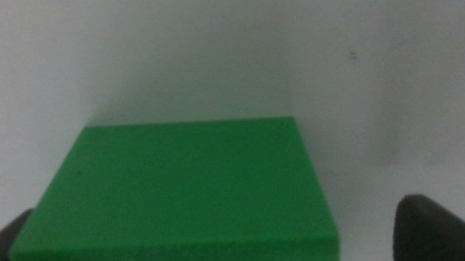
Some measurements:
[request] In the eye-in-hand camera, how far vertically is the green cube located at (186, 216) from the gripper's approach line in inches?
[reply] 0.8 up
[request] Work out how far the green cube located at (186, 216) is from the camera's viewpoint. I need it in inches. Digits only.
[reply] 3.6
